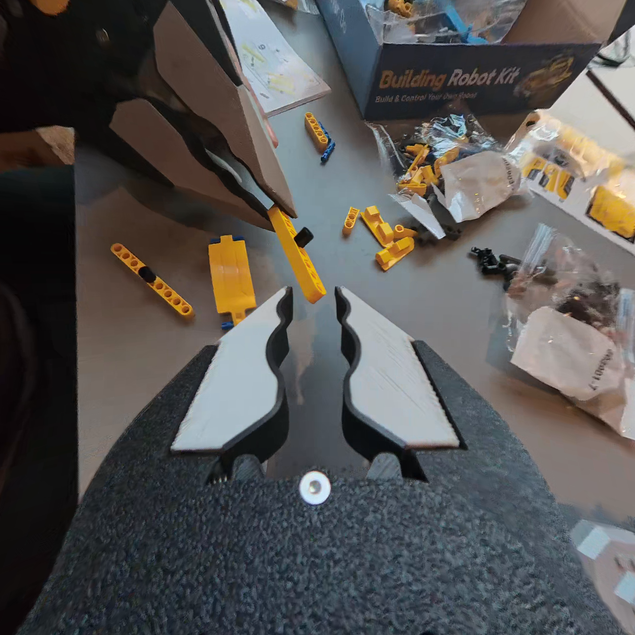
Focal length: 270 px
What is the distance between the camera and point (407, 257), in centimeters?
21.4 centimeters.
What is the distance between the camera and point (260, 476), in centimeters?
5.8 centimeters.
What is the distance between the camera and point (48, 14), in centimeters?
12.0 centimeters.
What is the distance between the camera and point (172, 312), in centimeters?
17.4 centimeters.
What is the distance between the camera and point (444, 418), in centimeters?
7.0 centimeters.
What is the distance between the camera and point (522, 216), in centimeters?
24.6 centimeters.
